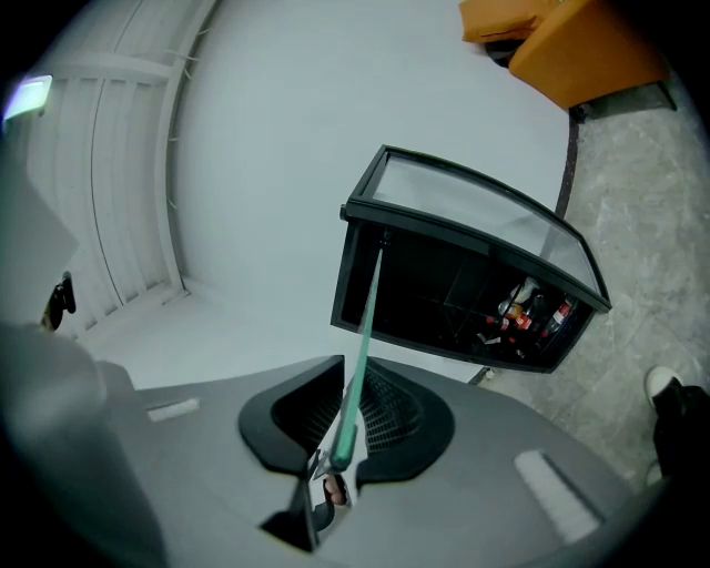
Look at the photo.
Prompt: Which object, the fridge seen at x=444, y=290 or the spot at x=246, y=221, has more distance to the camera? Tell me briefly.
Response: The spot at x=246, y=221 is more distant.

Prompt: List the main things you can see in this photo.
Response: Black glass-door cabinet, bottles, orange chairs, gripper, green rod, shoe

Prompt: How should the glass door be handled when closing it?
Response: Push the frame gently, keeping the doorway clear

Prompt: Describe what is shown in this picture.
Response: A gripper with a green rod is in front of an open black cabinet with a glass door and some bottles inside, against a white wall with orange seats nearby.

